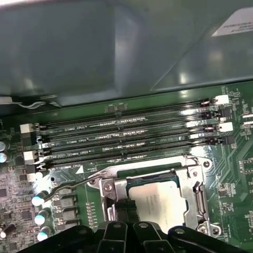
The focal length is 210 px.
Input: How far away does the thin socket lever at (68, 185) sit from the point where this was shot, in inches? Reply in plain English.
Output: Close to 6.5 inches.
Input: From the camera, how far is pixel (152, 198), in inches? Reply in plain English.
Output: Looks like 6.4 inches.
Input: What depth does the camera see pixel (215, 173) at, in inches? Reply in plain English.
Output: 6.9 inches, roughly.
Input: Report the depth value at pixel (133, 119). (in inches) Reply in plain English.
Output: About 6.7 inches.
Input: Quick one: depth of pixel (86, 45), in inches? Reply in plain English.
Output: Roughly 2.7 inches.
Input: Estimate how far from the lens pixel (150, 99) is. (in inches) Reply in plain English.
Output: Roughly 6.8 inches from the viewpoint.
